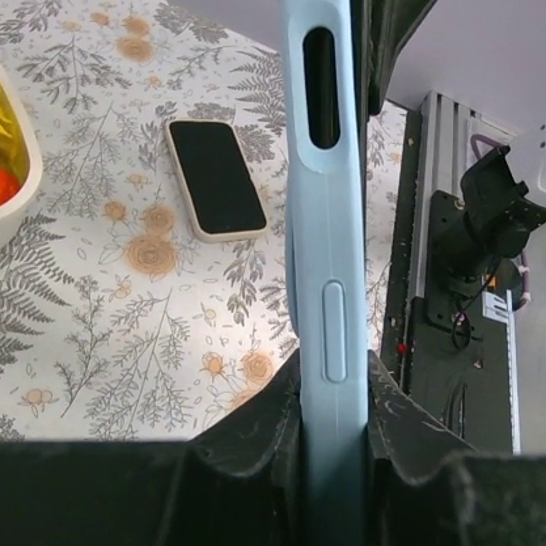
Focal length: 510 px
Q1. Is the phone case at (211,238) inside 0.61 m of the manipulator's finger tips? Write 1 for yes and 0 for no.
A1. 1

